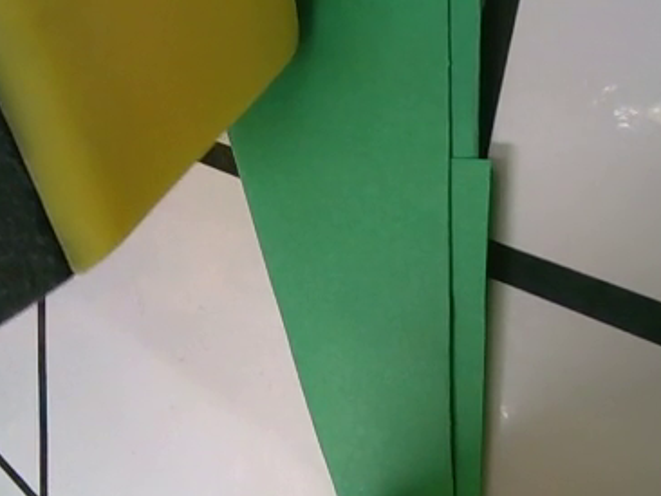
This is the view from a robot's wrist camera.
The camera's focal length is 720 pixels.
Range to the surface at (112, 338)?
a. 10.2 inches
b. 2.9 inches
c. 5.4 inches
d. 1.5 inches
c
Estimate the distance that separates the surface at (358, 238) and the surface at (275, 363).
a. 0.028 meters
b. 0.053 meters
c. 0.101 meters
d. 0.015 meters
a
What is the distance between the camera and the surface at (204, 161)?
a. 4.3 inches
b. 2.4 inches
a
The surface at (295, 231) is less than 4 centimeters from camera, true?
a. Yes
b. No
b
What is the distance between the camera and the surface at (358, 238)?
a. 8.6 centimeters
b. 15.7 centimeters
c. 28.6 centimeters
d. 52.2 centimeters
a
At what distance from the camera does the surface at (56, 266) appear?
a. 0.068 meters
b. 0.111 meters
a
